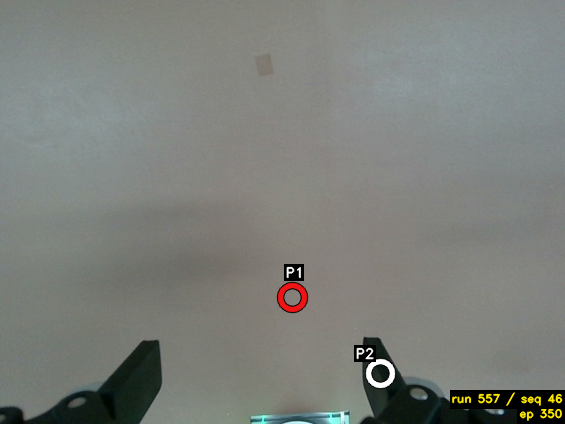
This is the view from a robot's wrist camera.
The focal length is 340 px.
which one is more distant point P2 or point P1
Point P1
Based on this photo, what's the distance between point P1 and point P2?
19.6 inches
